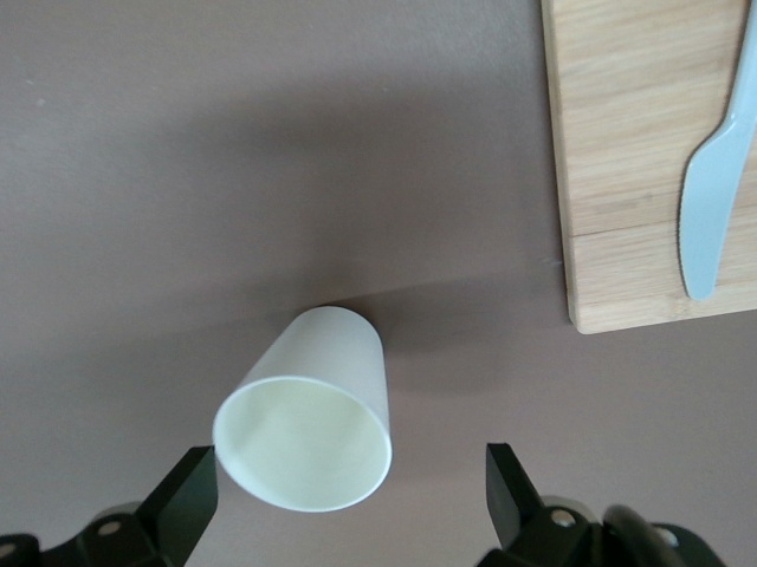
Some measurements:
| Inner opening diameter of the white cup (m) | 0.07 meters |
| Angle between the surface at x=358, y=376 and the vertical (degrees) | 7° |
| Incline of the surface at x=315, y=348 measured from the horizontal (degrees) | 83° |
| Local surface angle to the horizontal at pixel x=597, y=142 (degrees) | 4° |
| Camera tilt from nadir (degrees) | 24° |
